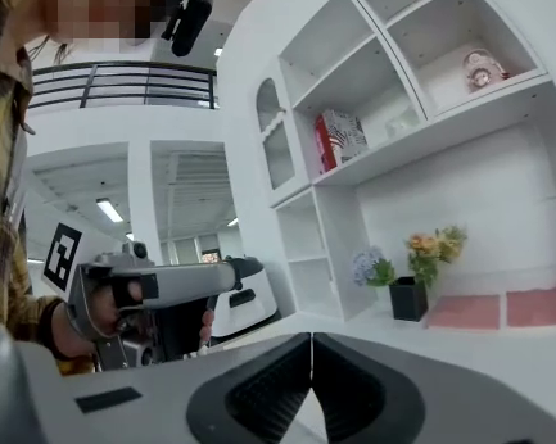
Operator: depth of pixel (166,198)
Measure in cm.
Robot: I'd estimate 334.7 cm.
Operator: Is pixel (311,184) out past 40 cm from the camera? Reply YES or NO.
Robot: YES
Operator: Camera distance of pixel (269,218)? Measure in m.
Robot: Roughly 1.415 m.
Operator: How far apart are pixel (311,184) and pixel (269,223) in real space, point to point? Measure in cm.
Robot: Somewhere around 81.1 cm.
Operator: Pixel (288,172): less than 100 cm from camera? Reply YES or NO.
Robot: YES
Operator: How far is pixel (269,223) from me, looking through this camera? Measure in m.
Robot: Around 1.425 m.
